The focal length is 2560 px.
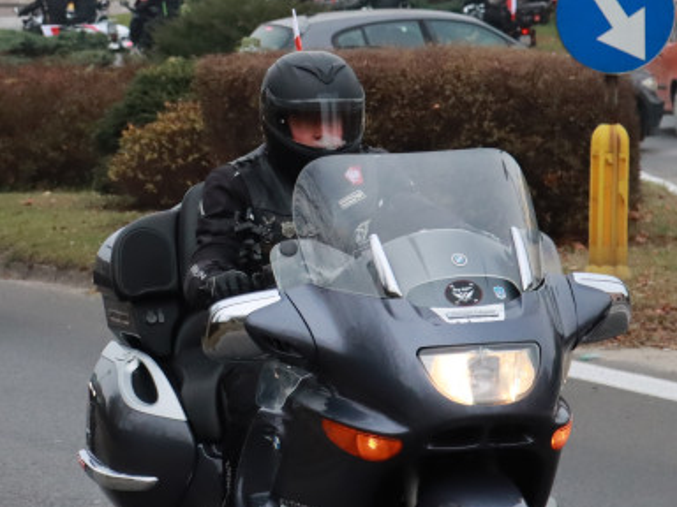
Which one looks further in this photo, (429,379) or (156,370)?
(156,370)

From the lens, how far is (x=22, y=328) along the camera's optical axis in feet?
48.2

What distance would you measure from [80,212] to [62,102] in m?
3.03

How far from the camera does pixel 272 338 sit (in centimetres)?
605

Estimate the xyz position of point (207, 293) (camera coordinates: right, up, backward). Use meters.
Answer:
(-0.33, -0.10, -6.52)

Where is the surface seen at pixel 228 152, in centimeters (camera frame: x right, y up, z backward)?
(-79, 72, -1833)

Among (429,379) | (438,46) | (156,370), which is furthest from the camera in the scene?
(438,46)

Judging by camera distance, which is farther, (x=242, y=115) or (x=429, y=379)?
(x=242, y=115)

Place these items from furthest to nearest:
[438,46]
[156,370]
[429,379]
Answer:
[438,46] > [156,370] > [429,379]

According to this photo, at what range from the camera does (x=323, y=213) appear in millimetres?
6199

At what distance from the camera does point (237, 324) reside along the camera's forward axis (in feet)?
20.1

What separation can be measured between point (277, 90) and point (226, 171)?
0.30 metres

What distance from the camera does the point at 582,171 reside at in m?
16.9

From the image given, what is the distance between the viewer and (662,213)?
18.5 metres

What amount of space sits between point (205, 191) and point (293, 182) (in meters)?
0.24

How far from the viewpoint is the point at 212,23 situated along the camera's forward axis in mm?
29026

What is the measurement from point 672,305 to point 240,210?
26.1ft

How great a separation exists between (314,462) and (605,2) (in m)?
8.52

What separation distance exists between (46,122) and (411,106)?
6.40m

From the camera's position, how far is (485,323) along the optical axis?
5.88 metres

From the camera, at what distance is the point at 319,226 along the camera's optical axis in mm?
6198

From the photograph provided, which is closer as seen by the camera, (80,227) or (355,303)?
(355,303)

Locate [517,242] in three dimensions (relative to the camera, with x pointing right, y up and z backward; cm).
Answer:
(42, 3, -610)
